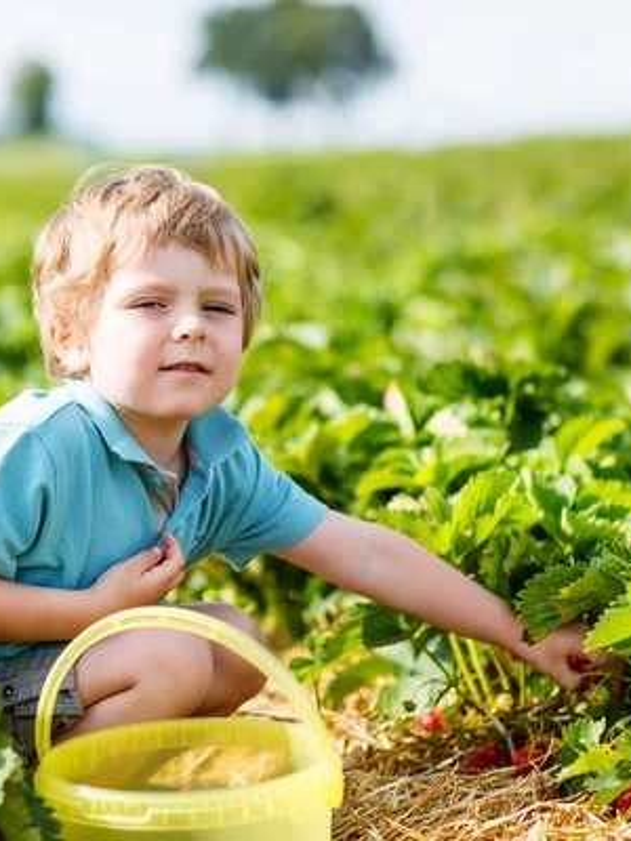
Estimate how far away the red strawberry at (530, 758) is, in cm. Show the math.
Edge pixels: (514, 769), (552, 741)
True size ≈ 9.2 cm
Size in pixels = √((552 - 514)² + (769 - 741)²) = 47 px
Focal length ≈ 1450 px
Depth = focal length × true size / size in pixels = 1450 × 9.2 / 47 = 283.8 cm
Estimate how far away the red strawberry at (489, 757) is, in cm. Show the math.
Edge pixels: (462, 765), (511, 757)
True size ≈ 9.8 cm
Size in pixels = √((511 - 462)² + (765 - 757)²) = 50 px
Depth = focal length × true size / size in pixels = 1450 × 9.8 / 50 = 284.2 cm
